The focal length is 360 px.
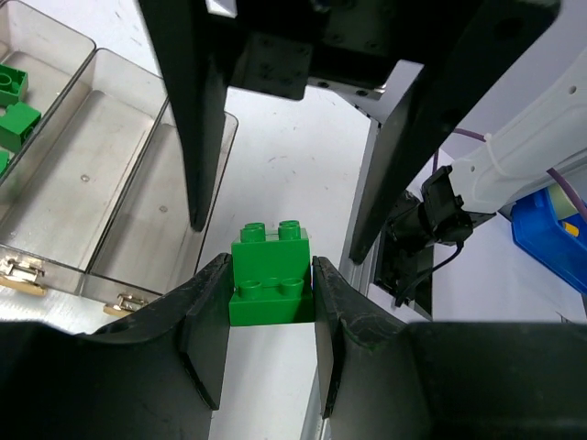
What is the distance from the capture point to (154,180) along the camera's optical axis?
393 millimetres

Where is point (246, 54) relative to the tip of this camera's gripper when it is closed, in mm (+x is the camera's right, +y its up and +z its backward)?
(-12, 91, -7)

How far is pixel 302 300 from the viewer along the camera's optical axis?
0.434ft

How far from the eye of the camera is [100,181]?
0.361 metres

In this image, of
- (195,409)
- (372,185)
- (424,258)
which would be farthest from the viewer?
(424,258)

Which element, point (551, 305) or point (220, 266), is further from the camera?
point (551, 305)

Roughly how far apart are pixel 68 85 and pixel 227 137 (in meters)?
0.157

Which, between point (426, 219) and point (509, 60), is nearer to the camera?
point (509, 60)

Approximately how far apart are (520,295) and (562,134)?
18.63 inches

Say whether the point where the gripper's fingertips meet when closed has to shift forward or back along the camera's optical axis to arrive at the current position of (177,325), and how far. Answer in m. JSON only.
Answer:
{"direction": "back", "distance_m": 0.073}

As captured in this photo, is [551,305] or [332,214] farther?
[551,305]

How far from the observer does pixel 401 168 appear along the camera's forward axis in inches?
5.65

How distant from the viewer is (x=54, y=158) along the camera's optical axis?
13.66 inches

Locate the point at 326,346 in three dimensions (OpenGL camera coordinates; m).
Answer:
(0.010, -0.031, -0.091)

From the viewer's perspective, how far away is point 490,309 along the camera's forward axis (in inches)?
24.37

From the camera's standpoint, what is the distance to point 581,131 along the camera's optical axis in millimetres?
318

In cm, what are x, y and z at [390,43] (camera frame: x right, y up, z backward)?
(3.9, 6.7, -13.3)

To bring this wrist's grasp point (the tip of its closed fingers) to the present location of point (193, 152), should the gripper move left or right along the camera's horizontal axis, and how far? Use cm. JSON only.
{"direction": "left", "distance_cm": 3.3}

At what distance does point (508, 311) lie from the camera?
2.119 feet

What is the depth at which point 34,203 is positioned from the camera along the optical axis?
321 millimetres

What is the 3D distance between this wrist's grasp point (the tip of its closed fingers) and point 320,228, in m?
0.347

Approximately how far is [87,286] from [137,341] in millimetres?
266

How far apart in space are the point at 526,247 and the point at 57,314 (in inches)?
33.22

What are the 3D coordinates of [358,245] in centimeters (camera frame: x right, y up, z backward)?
(3.3, -1.0, -16.8)

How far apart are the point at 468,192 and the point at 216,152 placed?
1.134ft

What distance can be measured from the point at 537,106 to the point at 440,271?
1.039ft

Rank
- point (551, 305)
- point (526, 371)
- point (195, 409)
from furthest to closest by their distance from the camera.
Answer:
1. point (551, 305)
2. point (195, 409)
3. point (526, 371)
